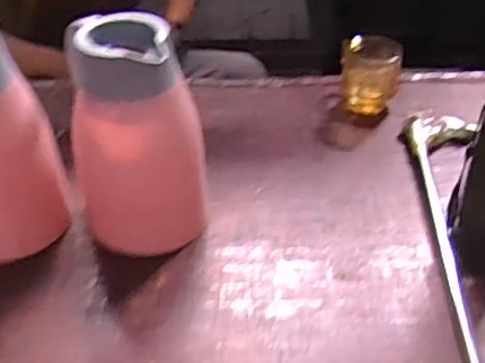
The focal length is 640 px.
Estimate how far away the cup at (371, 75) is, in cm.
91.2
